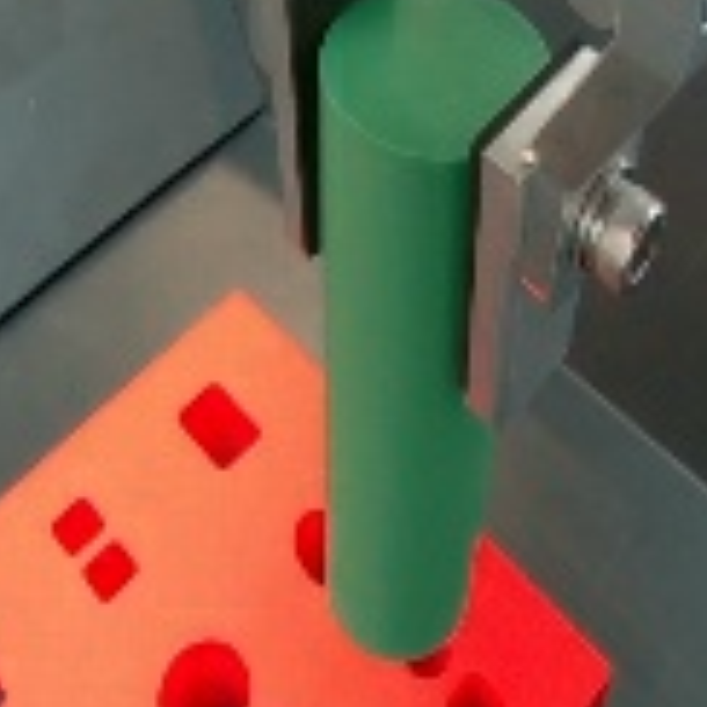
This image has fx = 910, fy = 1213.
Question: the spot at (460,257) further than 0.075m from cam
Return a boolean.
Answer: true

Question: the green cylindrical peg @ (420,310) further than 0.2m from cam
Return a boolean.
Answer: false

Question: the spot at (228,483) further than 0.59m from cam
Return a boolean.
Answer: false

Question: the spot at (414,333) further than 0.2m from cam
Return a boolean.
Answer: false

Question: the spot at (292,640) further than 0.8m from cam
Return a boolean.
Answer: false

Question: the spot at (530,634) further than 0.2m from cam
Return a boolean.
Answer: true

